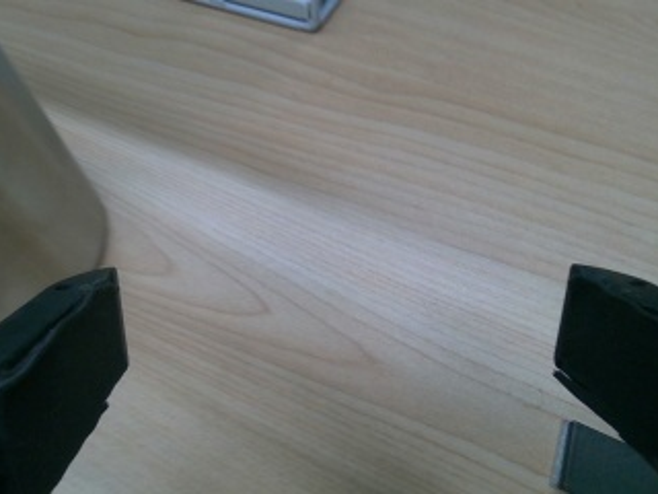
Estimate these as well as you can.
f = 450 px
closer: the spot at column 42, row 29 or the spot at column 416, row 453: The spot at column 416, row 453.
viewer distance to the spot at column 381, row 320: 16.1 cm.
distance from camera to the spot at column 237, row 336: 15.4 cm.
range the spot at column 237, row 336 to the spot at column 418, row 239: 7.8 cm.
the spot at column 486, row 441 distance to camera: 14.3 cm.
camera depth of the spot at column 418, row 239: 17.7 cm.
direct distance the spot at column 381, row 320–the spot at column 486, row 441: 5.0 cm.
